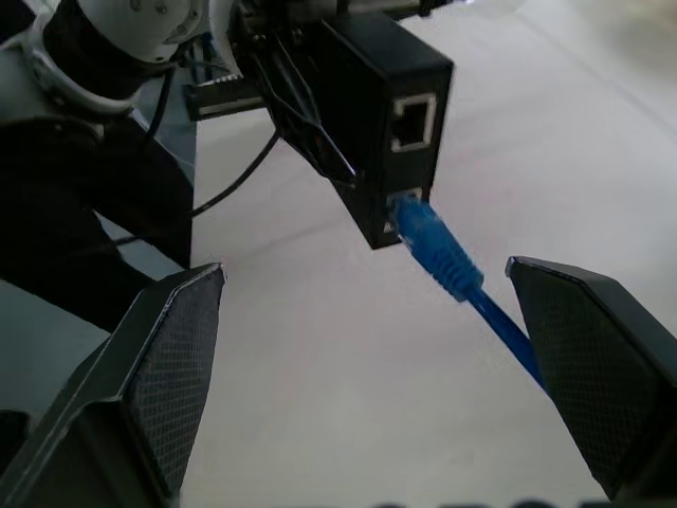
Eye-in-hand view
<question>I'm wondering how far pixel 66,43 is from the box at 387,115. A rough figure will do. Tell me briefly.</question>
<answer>Approximately 0.19 m.</answer>
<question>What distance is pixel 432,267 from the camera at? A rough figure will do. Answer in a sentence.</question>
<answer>Its depth is about 0.11 m.</answer>
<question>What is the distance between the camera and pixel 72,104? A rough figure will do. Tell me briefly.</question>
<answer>About 0.22 m.</answer>
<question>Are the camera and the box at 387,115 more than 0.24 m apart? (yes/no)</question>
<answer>no</answer>
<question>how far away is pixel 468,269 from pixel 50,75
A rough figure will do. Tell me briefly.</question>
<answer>Approximately 0.23 m.</answer>
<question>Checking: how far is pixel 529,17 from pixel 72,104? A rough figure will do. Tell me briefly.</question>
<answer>About 0.45 m, straight-line.</answer>
